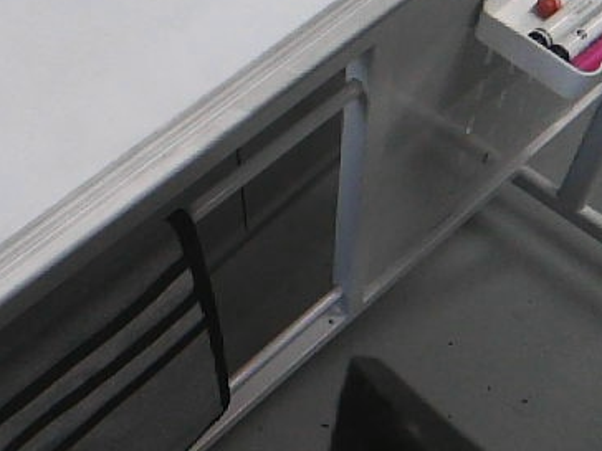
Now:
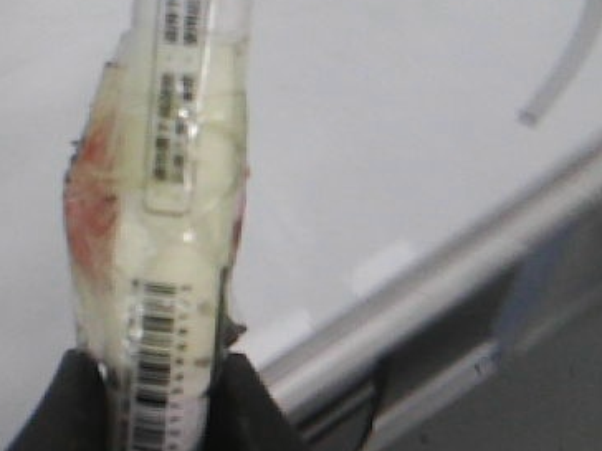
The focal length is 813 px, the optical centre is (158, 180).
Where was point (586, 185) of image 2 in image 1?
[301, 64]
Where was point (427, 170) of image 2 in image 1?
[161, 51]
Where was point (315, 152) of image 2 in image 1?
[58, 34]
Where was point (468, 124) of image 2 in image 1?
[190, 12]
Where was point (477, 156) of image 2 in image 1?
[202, 39]
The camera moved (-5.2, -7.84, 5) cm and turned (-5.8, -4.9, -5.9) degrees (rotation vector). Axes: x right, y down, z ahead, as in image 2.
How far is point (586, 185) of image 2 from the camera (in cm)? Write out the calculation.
Same point in image 1: (301, 64)
Lens distortion: small
Corrected for the turn = (301, 64) rotated by (5.8, 4.9, 5.9) degrees = (393, -5)
Disparity in x = 393 - 586 = -193 px
Pixels from centre = 393 - 158 = 235 px
Depth = (focal length · move right - pixels from centre · move ahead) / disparity = (813 · (-5.2) - 235 · 5) / (-193) = (-4227.6 - 1175) / (-193) = -5402.6 / (-193) = 28.0 cm
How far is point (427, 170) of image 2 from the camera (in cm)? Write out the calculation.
Same point in image 1: (161, 51)
Lens distortion: small
Corrected for the turn = (161, 51) rotated by (5.8, 4.9, 5.9) degrees = (249, -31)
Disparity in y = -31 - 170 = -201 px
Pixels from centre = -31 - 180 = -211 px
Depth = (focal length · move down - pixels from centre · move ahead) / disparity = (813 · (-7.84) - (-211) · 5) / (-201) = (-6373.92 - (-1055)) / (-201) = -5318.92 / (-201) = 26.5 cm
